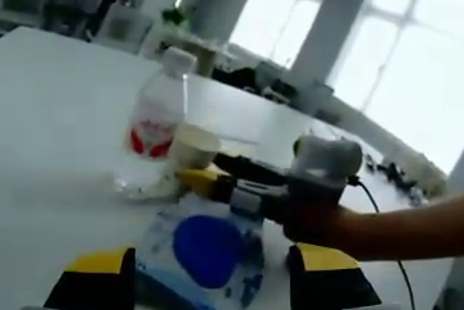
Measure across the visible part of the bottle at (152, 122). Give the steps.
Real size ≈ 4.8 cm
Endpoints: (131, 117), (176, 128)
Size in pixels = √((176 - 131)² + (128 - 117)²) = 46 px
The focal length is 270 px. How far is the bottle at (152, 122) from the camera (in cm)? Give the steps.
Distance = focal length · real size / size in pixels = 270 · 4.8 / 46 = 28.2 cm
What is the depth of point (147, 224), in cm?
28.1
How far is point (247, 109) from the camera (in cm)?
100.0
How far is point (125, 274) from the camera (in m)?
0.085
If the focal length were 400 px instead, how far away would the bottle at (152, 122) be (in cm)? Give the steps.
Distance = focal length · real size / size in pixels = 400 · 4.8 / 46 = 41.7 cm
